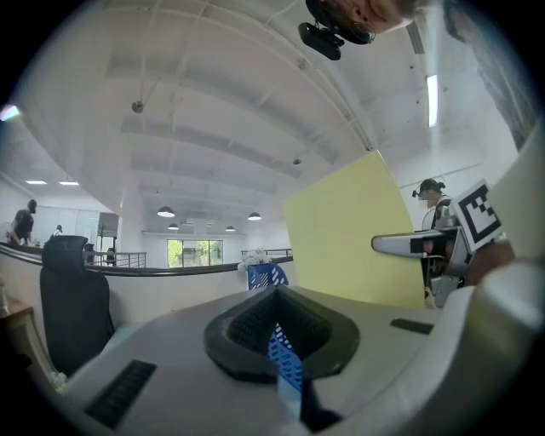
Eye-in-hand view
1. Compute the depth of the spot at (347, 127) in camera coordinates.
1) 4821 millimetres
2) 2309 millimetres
2
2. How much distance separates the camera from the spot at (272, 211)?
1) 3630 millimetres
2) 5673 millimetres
2
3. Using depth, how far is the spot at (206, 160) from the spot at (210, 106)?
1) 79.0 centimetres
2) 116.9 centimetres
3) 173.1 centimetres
3
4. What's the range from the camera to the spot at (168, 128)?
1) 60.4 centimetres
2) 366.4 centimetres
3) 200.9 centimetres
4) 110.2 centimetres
3
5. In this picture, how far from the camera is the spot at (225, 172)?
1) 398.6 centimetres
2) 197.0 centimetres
1
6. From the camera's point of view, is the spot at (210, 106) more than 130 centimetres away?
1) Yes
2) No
1
